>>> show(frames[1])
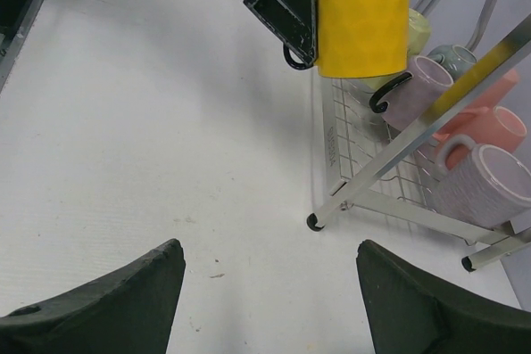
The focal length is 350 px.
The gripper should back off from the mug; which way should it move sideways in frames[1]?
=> left
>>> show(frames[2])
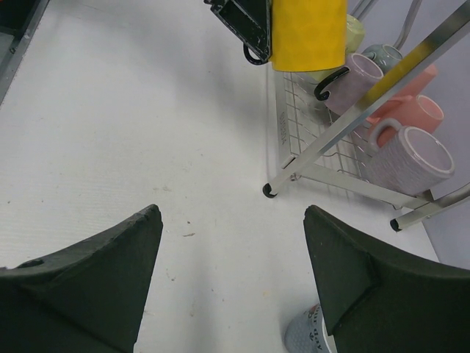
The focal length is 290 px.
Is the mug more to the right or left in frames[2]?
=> right
